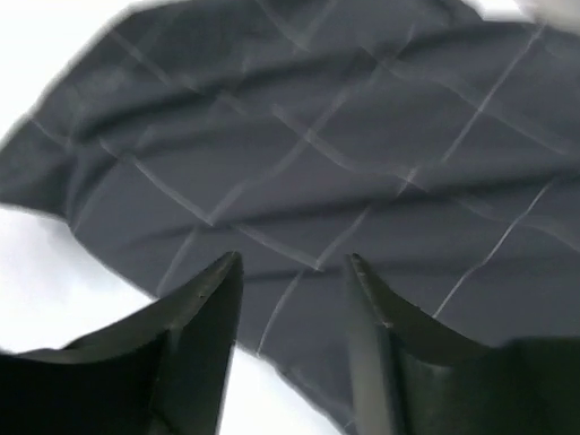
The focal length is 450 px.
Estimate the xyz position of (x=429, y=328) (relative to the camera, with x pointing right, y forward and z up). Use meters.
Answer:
(0.027, 0.084, -0.021)

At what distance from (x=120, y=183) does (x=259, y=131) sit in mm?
112

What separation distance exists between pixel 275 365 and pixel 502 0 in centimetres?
43.2

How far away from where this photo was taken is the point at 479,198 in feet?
0.99

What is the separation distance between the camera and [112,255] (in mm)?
346

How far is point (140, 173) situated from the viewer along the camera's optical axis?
33.7 cm

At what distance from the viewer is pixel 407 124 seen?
1.052 ft

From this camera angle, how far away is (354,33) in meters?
0.36

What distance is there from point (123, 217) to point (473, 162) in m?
0.26

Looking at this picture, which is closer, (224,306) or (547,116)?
(224,306)

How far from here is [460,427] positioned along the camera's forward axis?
0.142ft

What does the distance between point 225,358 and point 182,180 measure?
23.0 centimetres

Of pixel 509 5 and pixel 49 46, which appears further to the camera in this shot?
pixel 49 46

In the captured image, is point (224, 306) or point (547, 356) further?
point (224, 306)

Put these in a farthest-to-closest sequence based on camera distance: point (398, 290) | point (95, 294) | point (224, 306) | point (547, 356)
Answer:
point (95, 294), point (398, 290), point (224, 306), point (547, 356)

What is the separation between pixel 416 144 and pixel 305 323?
0.15 meters

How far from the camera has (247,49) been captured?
0.35 meters

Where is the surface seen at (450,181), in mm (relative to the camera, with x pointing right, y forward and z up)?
(111, 303, 25)

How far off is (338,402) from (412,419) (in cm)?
26.1

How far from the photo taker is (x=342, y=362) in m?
0.29

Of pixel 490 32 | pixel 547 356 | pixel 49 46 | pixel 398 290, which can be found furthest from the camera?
pixel 49 46

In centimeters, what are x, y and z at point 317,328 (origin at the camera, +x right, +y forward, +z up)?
(1.8, 29.1, -7.2)

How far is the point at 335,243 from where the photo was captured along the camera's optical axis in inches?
11.93
